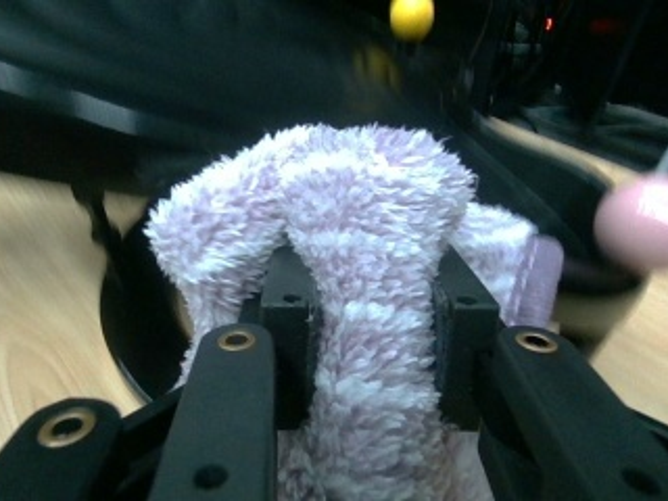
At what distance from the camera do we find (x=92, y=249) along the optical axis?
32.3cm

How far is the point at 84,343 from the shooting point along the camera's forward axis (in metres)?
0.261

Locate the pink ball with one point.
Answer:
(654,222)

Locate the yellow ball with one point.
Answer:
(412, 17)

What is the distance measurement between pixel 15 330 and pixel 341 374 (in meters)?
0.269

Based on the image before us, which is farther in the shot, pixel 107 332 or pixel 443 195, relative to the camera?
pixel 107 332

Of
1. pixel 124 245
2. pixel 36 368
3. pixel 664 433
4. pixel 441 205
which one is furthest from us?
pixel 124 245

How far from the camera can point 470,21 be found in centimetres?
135.2

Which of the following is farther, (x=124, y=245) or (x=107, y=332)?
(x=124, y=245)

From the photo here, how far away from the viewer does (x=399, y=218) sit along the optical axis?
9.3cm

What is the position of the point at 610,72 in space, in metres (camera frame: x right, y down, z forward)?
(0.851, -0.550, 1.424)

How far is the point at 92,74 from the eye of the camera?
0.542ft

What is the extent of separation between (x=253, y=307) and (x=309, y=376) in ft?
0.065

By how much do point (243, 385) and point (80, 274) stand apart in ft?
0.953

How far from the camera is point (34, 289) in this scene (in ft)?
0.954

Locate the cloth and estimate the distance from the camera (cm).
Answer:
(364,197), 9.3 cm

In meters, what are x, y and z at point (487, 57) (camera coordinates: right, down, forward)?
(0.477, -0.602, 1.429)

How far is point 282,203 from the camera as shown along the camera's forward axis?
0.099 m

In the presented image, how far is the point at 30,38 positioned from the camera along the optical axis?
0.164 m

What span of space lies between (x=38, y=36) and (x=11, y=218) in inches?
9.30
